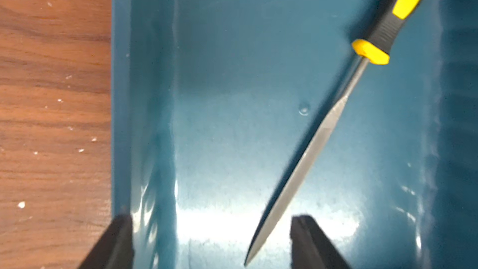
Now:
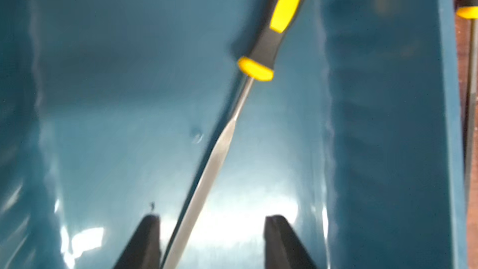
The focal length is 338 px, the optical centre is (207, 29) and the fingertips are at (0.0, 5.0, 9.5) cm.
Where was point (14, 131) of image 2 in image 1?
[153, 80]
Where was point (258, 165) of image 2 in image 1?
[360, 147]
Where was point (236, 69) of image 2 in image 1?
[349, 51]
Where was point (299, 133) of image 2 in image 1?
[402, 121]
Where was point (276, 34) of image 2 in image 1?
[397, 21]
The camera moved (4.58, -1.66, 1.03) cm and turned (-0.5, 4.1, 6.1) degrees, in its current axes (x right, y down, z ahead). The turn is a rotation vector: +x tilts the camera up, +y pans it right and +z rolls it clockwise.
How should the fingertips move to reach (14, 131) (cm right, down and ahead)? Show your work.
In image 1: (153, 80)
Lens distortion: small
With the camera's turn undone = (153, 80) rotated by (0.5, -4.1, -6.1) degrees = (134, 84)
Shift in x = 134 - 14 = 120 px
Pixels from centre = 134 - 207 = -73 px
Depth = (focal length * move right - pixels from centre * move ahead) / shift = (338 * 4.58 - (-73) * 1.03) / 120 = (1548.04 - (-75.19)) / 120 = 1623.23 / 120 = 13.5 cm
Right of the camera ~ -7.7 cm
Down from the camera ~ 3.8 cm
From the fingertips = (right, down, depth) - fingertips = (-7.7, 3.8, 13.5) - (0.0, 5.0, 9.5) = (-7.7, -1.2, 4.0) cm
Between the fingers? no
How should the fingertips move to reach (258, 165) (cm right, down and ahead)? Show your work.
In image 1: (360, 147)
Lens distortion: small
With the camera's turn undone = (360, 147) rotated by (0.5, -4.1, -6.1) degrees = (342, 125)
Shift in x = 342 - 258 = 84 px
Pixels from centre = 342 - 207 = 135 px
Depth = (focal length * move right - pixels from centre * move ahead) / shift = (338 * 4.58 - 135 * 1.03) / 84 = (1548.04 - 139.05) / 84 = 1408.99 / 84 = 16.8 cm
Right of the camera ~ 2.5 cm
Down from the camera ~ 6.3 cm
From the fingertips = (right, down, depth) - fingertips = (2.5, 6.3, 16.8) - (0.0, 5.0, 9.5) = (2.5, 1.3, 7.3) cm
Between the fingers? no
